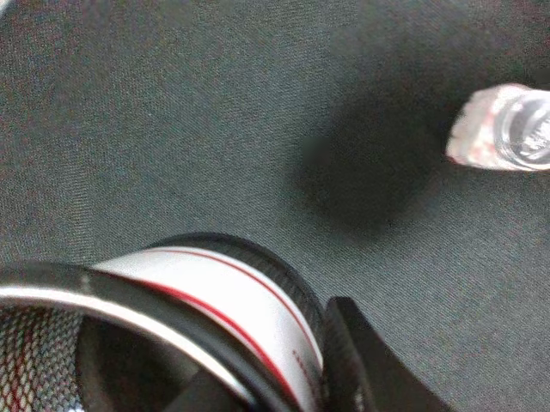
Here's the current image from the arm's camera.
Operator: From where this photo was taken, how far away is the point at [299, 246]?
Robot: 309 mm.
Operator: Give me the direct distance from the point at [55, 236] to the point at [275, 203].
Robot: 137 mm.
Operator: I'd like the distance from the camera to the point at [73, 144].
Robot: 313 mm.
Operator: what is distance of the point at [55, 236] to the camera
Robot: 322 mm.
